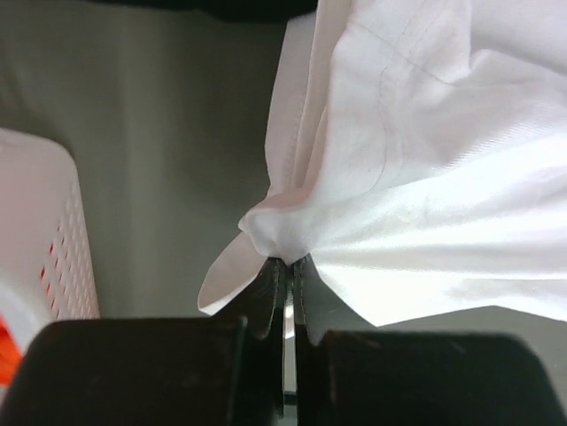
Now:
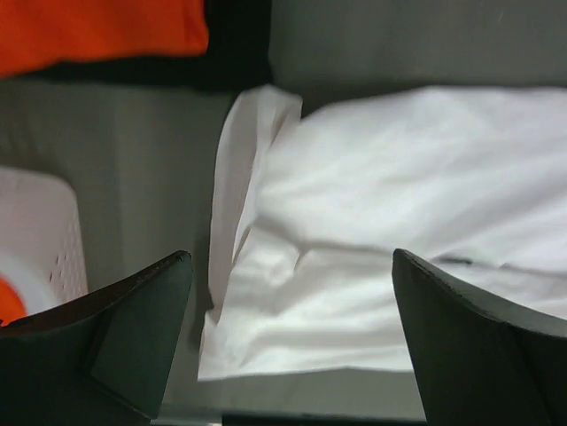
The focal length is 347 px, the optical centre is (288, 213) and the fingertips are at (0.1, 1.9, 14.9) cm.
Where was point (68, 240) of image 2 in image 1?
[66, 220]
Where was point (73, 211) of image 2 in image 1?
[73, 183]
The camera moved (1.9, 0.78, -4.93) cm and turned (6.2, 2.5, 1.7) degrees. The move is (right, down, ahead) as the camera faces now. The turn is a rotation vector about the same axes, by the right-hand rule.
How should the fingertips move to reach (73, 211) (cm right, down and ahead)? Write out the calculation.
Same point in image 1: (73, 183)
Lens distortion: small
With the camera's turn undone = (73, 183) rotated by (-6.2, -2.5, -1.7) degrees = (52, 227)
Parallax in x = 52 − 73 = -21 px
Pixels from centre = 52 − 288 = -236 px
Depth = (focal length × move right − pixels from centre × move ahead) / parallax = (347 × 1.9 − (-236) × (-4.93)) / (-21) = (659.3 − 1163.48) / (-21) = -504.18 / (-21) = 24.0 cm
Right of the camera = (x − centre x) × depth / focal length = (73 − 288) × 24.0 / 347 = -14.9 cm
Down from the camera = (y − centre y) × depth / focal length = (211 − 213) × 24.0 / 347 = -0.1 cm
Offset = (right, down, depth) − fingertips = (-14.9, -0.1, 24.0) − (0.1, 1.9, 14.9) = (-15.0, -2.0, 9.1) cm
Between the fingers? no
